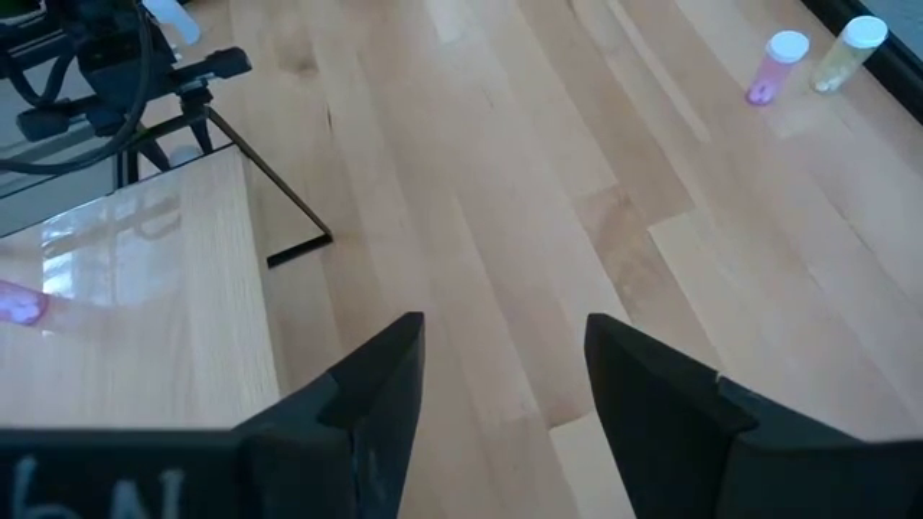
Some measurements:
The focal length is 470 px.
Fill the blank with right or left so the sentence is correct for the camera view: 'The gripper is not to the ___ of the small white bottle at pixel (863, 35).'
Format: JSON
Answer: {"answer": "right"}
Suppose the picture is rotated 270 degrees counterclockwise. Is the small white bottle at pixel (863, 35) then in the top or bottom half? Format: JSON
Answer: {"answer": "bottom"}
